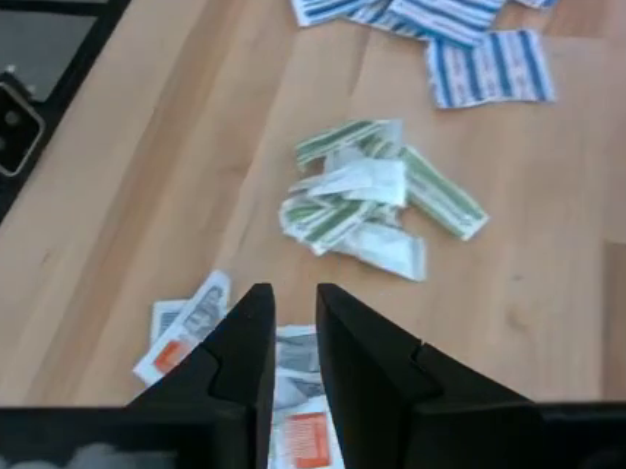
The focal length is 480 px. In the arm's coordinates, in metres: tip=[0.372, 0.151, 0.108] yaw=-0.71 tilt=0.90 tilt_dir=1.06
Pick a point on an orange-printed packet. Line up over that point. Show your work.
Orange-printed packet: at (300, 439)
Going straight down, the gripper lands at: (349, 395)
Error right in the image ≈ -0.020 m
Error up in the image ≈ -0.018 m
Image right, in the arm's axes = (cos(yaw), sin(yaw)) = (cos(-0.71), sin(-0.71)) = (0.758, -0.652)
Image up, in the arm's axes = (-sin(yaw), cos(yaw)) = (0.652, 0.758)
Move = error right · image right + error up · image up = -0.020 · (0.758, -0.652) + (-0.018) · (0.652, 0.758) = (-0.027, -0.001) m
Goal = tip + move = (0.372, 0.151) + (-0.027, -0.001) = (0.345, 0.150) m
Distance to move = √((-0.027)² + (-0.001)²) = 0.027 m
Lined up already (within 0.02 m)? 0.027 ≥ 0.02, so no
